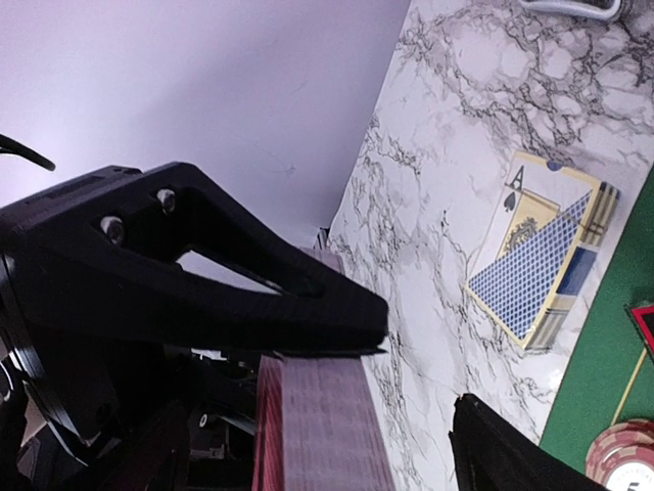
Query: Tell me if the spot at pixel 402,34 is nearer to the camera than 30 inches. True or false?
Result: true
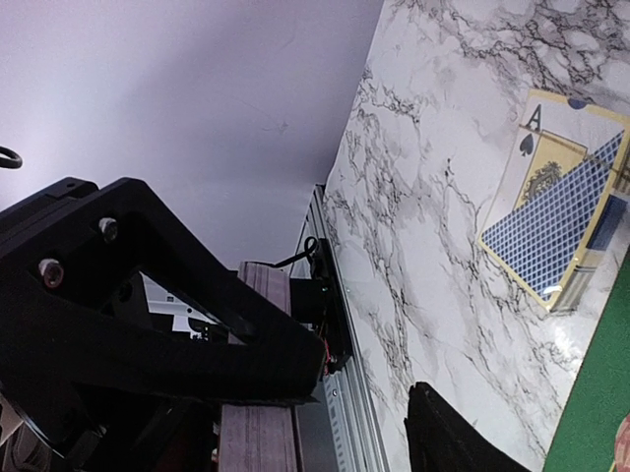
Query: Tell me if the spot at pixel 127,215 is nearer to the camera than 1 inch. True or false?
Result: false
